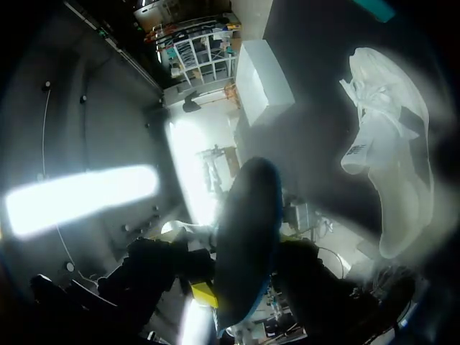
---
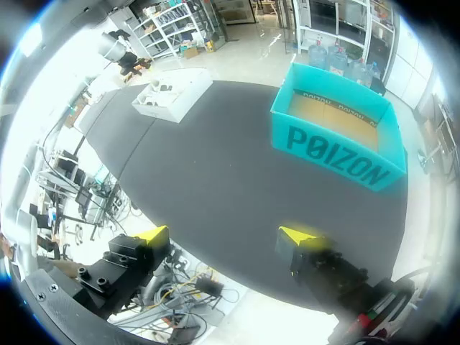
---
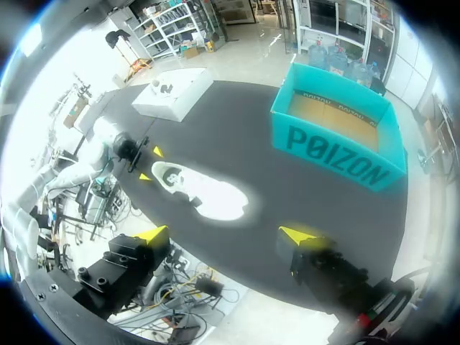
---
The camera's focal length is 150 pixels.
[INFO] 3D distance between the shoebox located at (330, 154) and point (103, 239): 2.46 m
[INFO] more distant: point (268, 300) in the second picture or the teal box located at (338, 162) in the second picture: point (268, 300) in the second picture
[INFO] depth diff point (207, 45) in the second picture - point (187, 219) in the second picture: 1.91 m
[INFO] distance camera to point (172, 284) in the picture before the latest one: 0.90 m
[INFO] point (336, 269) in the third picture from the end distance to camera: 1.30 m
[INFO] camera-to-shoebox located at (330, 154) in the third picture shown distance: 0.32 m
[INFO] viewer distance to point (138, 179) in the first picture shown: 3.02 m
